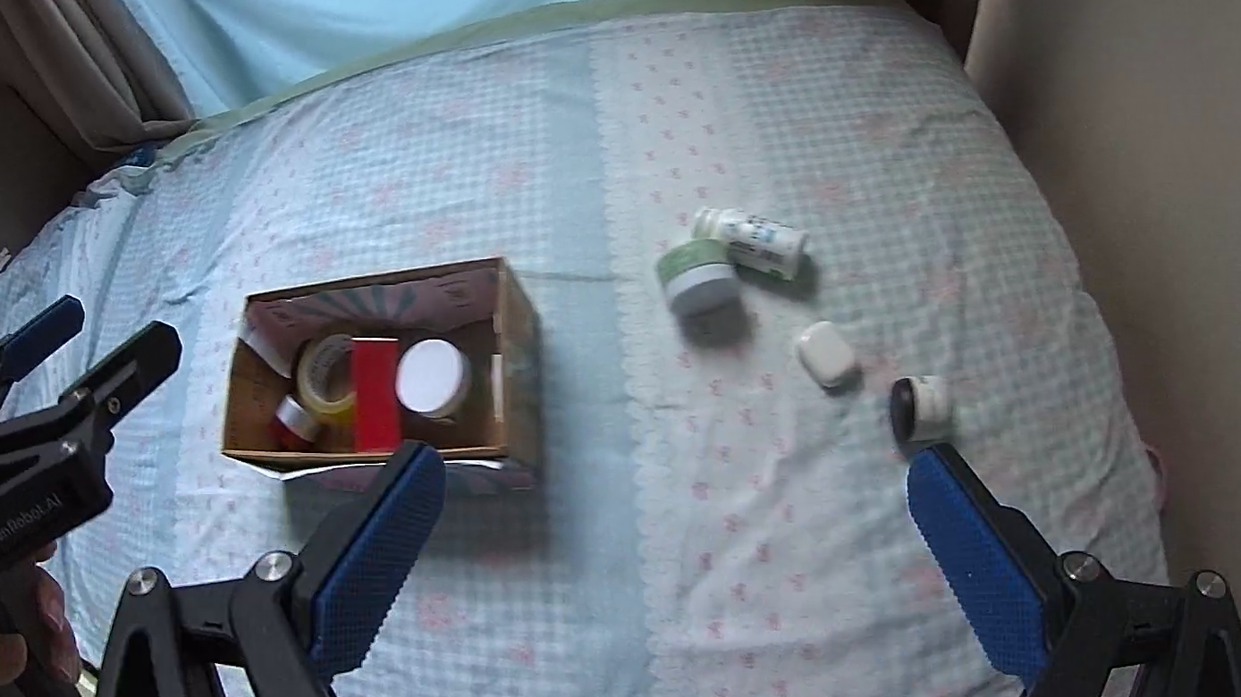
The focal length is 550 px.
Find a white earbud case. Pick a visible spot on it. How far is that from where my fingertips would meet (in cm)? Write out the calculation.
Where the fingertips would meet: pixel (677, 445), depth ~ 12.9 cm
White earbud case: pixel (825, 356), depth ~ 46.5 cm
Ahead = object depth - fingertip depth = 46.5 - 12.9 = 33.6 cm
Right of the fingertips ~ 13.2 cm
Down from the fingertips ~ 1.9 cm
Total distance = sqrt(ahead**2 + right**2 + down**2) = sqrt(33.6**2 + 13.2**2 + 1.9**2) = 36.1 cm
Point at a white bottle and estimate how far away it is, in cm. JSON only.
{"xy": [754, 236], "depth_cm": 49.6}
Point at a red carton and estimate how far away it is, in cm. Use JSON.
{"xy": [375, 401], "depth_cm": 42.7}
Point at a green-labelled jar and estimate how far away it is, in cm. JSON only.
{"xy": [700, 281], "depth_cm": 46.2}
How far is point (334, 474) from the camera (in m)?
0.381
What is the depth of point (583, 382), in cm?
49.1
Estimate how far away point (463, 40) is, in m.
0.742
